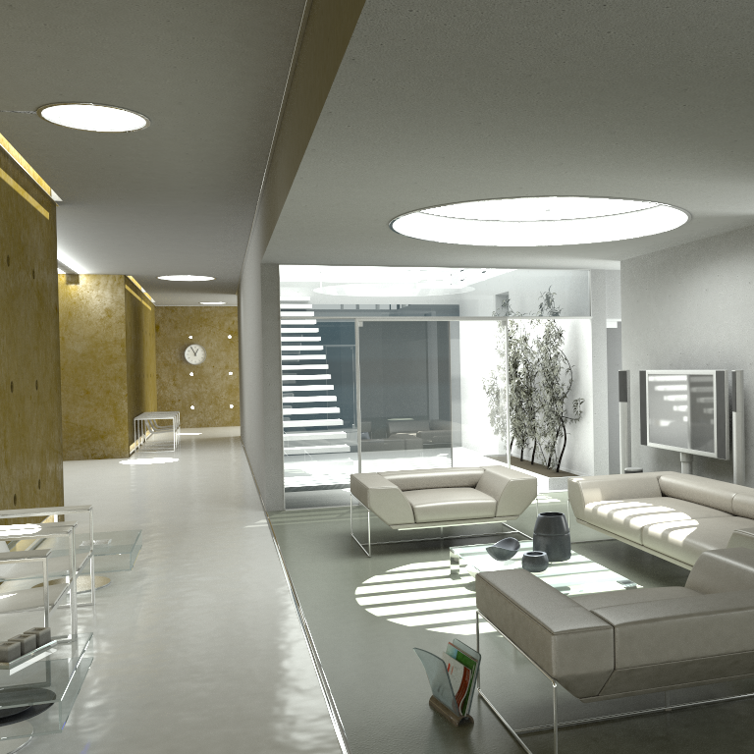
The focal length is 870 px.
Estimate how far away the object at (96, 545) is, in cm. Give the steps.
Opposite edges: (78, 546), (110, 544)
Actual size ≈ 23.3 cm
Apparent size = √((110 − 78)² + (546 − 544)²) = 32 px
Distance from the camera = focal length × actual size / apparent size = 870 × 23.3 / 32 = 633.5 cm
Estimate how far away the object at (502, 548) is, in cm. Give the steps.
Opposite edges: (491, 556), (519, 541)
Actual size ≈ 21.9 cm
Apparent size = √((519 − 491)² + (556 − 541)²) = 32 px
Distance from the camera = focal length × actual size / apparent size = 870 × 21.9 / 32 = 595.4 cm
